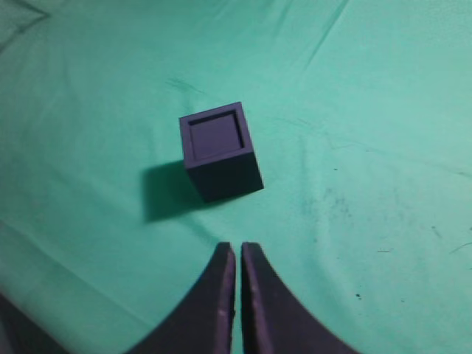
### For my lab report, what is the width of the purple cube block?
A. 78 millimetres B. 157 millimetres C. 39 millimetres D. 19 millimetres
A

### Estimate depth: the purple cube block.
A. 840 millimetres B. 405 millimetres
B

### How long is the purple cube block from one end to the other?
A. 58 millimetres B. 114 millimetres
B

